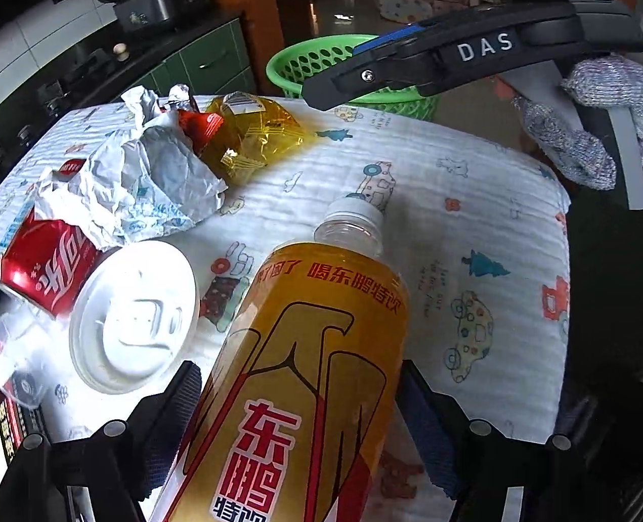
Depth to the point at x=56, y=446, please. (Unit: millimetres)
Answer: It's about 51 mm away.
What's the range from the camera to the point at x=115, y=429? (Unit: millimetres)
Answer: 61 mm from the camera.
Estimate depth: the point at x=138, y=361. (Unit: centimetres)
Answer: Looks like 15.0 cm.
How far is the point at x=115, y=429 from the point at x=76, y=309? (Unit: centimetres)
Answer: The distance is about 13.9 cm.
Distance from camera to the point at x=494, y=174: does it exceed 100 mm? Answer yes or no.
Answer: Yes
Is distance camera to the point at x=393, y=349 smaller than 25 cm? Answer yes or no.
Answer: Yes
